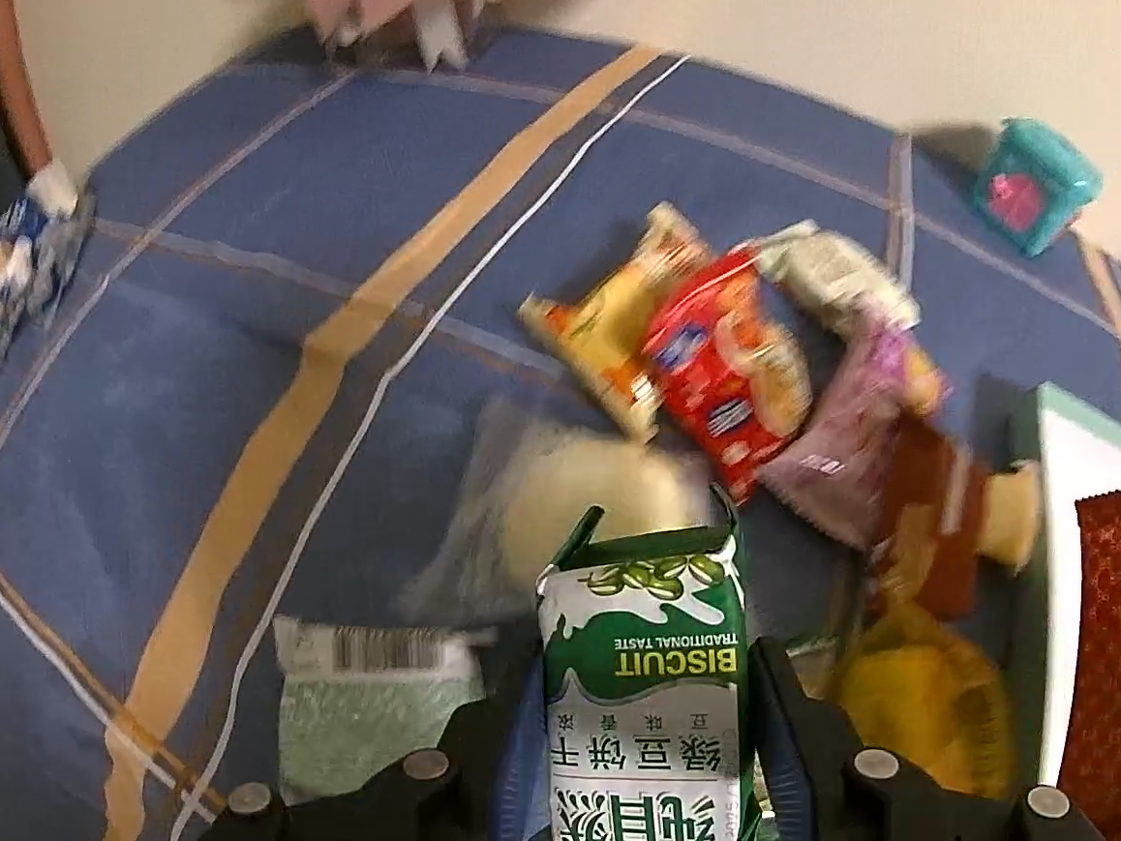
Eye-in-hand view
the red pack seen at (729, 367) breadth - 5.2 cm.
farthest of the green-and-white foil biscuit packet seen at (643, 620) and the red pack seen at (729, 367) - The red pack.
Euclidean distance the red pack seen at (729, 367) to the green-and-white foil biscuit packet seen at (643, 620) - 12.2 cm.
